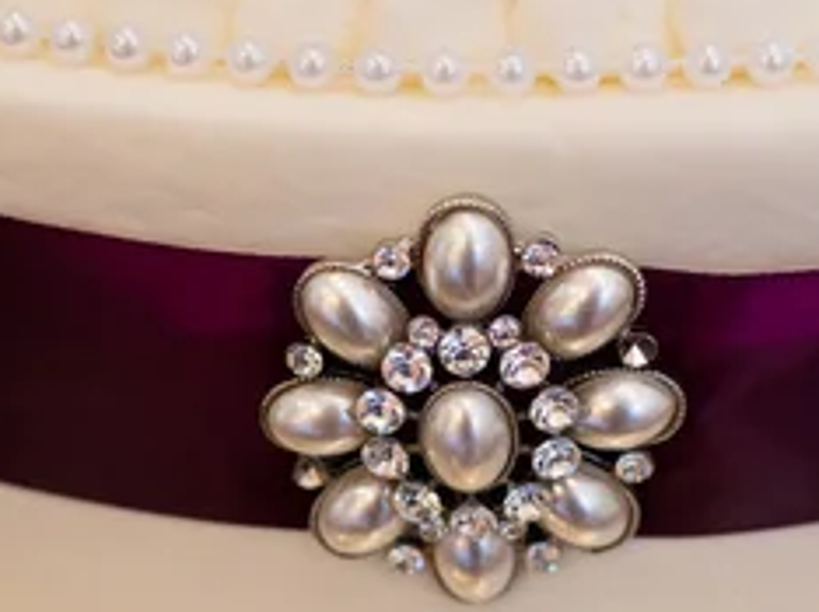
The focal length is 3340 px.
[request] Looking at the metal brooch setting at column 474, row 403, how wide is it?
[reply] 2.1 in.
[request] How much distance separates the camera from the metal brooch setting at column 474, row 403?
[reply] 16.4 in.
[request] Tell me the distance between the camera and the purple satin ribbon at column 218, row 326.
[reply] 16.7 in.
